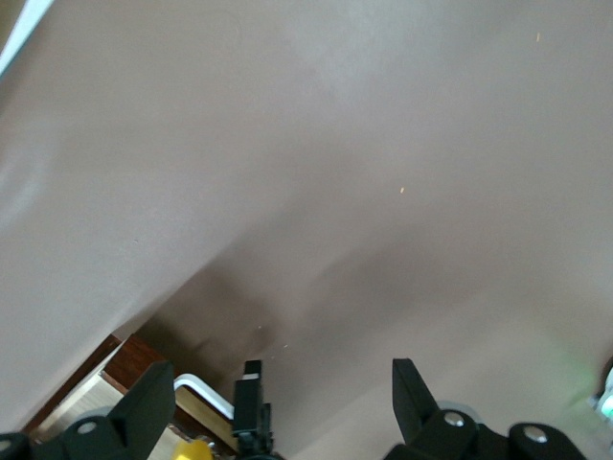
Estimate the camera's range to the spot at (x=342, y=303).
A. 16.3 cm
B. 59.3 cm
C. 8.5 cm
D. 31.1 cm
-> B. 59.3 cm
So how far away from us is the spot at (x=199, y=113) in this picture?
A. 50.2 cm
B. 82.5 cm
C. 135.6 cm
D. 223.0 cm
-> A. 50.2 cm
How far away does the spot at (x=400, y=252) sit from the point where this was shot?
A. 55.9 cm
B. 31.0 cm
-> A. 55.9 cm
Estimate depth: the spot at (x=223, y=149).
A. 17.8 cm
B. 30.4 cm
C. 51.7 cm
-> C. 51.7 cm
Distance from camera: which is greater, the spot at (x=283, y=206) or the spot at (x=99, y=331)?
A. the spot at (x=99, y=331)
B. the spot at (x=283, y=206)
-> A. the spot at (x=99, y=331)
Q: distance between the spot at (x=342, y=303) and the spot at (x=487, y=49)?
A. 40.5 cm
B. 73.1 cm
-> A. 40.5 cm
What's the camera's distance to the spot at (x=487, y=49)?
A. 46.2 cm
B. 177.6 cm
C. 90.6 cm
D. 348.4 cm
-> A. 46.2 cm
